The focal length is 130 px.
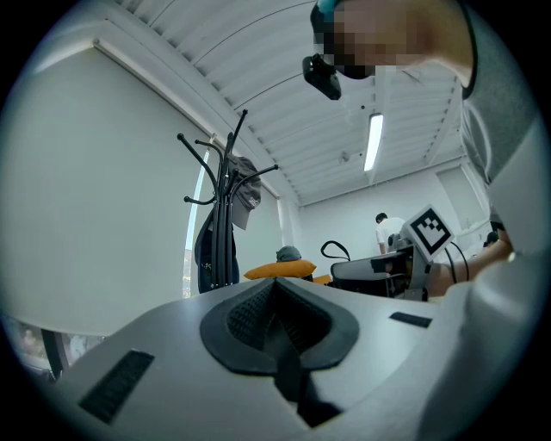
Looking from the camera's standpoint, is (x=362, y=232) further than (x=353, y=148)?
Yes

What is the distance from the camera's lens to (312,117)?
1.477 metres

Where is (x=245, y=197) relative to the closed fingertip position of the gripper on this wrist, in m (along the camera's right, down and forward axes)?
(-0.108, -0.125, 0.342)

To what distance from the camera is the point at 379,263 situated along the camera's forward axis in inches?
5.56

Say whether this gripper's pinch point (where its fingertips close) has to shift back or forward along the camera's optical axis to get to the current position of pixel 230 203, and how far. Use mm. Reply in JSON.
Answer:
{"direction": "forward", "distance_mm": 293}

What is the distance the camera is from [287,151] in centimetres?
203.2

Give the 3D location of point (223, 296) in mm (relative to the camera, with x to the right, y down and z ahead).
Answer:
(-33, 52, 74)

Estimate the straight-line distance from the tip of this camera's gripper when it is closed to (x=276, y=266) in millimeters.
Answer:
875

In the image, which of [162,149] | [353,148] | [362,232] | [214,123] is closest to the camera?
[162,149]

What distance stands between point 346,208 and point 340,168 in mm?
1050

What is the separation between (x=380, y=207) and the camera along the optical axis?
102.44 inches

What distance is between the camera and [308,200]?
11.106 ft

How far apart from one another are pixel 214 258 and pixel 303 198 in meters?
3.352

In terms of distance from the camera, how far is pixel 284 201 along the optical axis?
105.44 inches

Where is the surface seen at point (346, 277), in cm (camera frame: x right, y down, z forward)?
(10.7, 8.9, 16.7)

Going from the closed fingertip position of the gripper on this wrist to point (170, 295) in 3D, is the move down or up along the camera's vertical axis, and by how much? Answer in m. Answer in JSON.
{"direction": "down", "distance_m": 0.418}

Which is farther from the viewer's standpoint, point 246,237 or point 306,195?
point 306,195

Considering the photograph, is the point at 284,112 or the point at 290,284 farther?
the point at 284,112

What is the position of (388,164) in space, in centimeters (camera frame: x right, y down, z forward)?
(264.5, -121.7, 228.5)

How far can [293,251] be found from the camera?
39.81 inches

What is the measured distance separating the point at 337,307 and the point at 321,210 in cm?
343.0

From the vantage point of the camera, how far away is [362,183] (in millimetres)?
2818

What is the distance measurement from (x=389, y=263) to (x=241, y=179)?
462 mm

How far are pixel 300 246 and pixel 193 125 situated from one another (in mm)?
2668

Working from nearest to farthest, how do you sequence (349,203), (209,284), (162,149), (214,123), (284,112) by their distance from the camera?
(209,284) < (162,149) < (214,123) < (284,112) < (349,203)

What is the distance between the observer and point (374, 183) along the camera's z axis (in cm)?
267.8

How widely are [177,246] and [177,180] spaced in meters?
0.506
